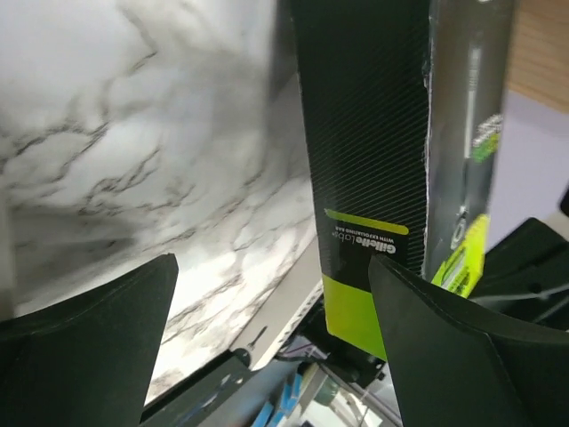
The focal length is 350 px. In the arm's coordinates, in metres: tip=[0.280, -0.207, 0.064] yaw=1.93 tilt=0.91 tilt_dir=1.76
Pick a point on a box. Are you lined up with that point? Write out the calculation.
Box: at (402, 76)
Where the gripper would land if lowered straight down: (192, 203)
Gap right in the picture: about 0.055 m
Gap up in the picture: about 0.066 m
Picture right, in the arm's axes = (cos(yaw), sin(yaw)) = (cos(1.93), sin(1.93)) = (-0.352, 0.936)
Picture up, in the arm's axes = (-sin(yaw), cos(yaw)) = (-0.936, -0.352)
Move = gap right * picture right + gap up * picture up = 0.055 * (-0.352, 0.936) + 0.066 * (-0.936, -0.352) = (-0.081, 0.028) m
Target = tip + move = (0.280, -0.207) + (-0.081, 0.028) = (0.199, -0.179) m
Length of the move = sqrt((-0.081)^2 + 0.028^2) = 0.086 m
Lined up (within 0.02 m)? 0.086 >= 0.02, so no
